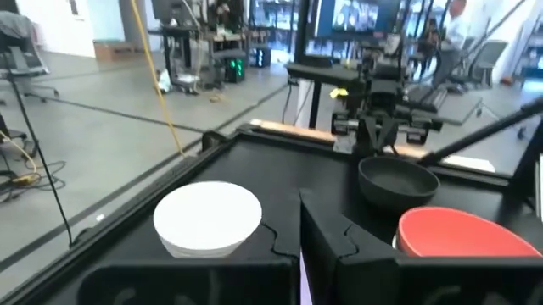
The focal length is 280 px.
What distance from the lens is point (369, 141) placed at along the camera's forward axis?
0.56 meters

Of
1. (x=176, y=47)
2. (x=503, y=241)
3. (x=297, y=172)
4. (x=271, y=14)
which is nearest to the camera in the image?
(x=503, y=241)

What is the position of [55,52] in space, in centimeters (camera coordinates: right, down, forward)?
(-457.6, -214.3, 569.9)

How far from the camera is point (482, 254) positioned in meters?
0.36

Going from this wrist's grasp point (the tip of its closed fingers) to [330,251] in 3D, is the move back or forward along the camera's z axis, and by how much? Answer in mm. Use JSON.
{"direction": "back", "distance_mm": 45}

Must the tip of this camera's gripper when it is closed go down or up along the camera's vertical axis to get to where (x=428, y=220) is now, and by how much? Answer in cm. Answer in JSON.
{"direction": "down", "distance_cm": 7.7}

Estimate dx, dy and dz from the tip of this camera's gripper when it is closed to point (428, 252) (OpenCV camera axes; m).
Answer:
(0.218, 0.125, 0.290)

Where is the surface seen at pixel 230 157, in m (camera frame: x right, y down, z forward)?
(-0.112, 0.006, 0.716)

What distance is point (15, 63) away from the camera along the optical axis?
3293 millimetres

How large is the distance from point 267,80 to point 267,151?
4963mm

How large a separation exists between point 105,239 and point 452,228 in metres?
0.52

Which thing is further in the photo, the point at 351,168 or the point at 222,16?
the point at 222,16

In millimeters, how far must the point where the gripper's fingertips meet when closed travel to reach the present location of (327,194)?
498

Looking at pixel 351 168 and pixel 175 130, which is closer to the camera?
pixel 351 168

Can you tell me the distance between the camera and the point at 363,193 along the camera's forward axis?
545mm

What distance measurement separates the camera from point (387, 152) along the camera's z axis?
73.9 centimetres

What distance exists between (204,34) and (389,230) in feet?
15.39

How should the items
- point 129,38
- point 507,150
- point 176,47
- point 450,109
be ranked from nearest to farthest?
point 450,109
point 507,150
point 176,47
point 129,38

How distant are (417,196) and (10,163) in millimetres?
2912

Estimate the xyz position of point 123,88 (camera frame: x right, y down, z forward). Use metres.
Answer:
(-2.394, -1.060, 4.348)

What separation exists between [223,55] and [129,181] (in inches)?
137.27

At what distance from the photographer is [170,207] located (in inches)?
16.43

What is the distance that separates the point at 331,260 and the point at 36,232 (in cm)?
210.2

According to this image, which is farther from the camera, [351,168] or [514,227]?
[351,168]

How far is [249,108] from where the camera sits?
4.00m

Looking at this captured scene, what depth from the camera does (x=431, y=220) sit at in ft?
1.31

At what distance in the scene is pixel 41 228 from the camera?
1.61m
